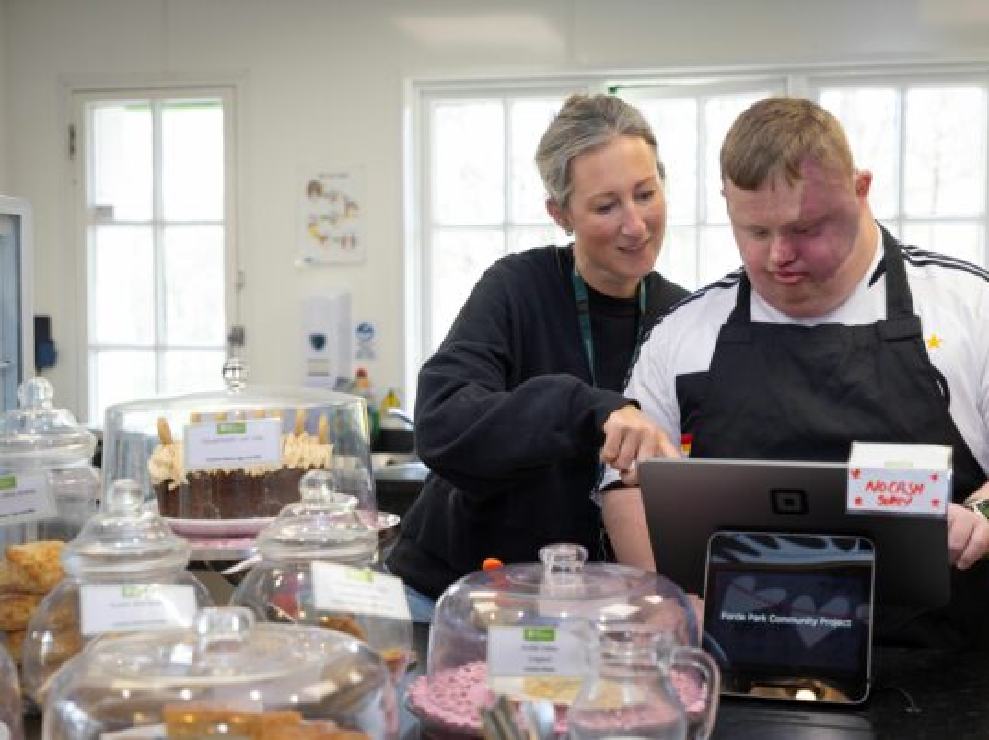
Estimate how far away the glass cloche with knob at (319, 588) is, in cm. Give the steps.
Edges: (257, 536), (411, 661)
Actual size ≈ 21.2 cm
Apparent size = √((411 - 257)² + (661 - 536)²) = 198 px
Focal length ≈ 1300 px
Distance from the camera = focal length × actual size / apparent size = 1300 × 21.2 / 198 = 139.2 cm
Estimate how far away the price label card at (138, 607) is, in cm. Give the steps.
Edges: (79, 611), (197, 607)
Actual size ≈ 11.4 cm
Apparent size = √((197 - 79)² + (611 - 607)²) = 118 px
Distance from the camera = focal length × actual size / apparent size = 1300 × 11.4 / 118 = 125.6 cm
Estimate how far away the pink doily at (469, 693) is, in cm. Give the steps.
Edges: (408, 700), (706, 700)
Actual size ≈ 30.3 cm
Apparent size = 706 - 408 = 298 px
Distance from the camera = focal length × actual size / apparent size = 1300 × 30.3 / 298 = 132.2 cm
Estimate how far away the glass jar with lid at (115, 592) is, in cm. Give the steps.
Edges: (24, 689), (207, 589)
Actual size ≈ 20.8 cm
Apparent size = √((207 - 24)² + (689 - 589)²) = 209 px
Distance from the camera = focal length × actual size / apparent size = 1300 × 20.8 / 209 = 129.4 cm
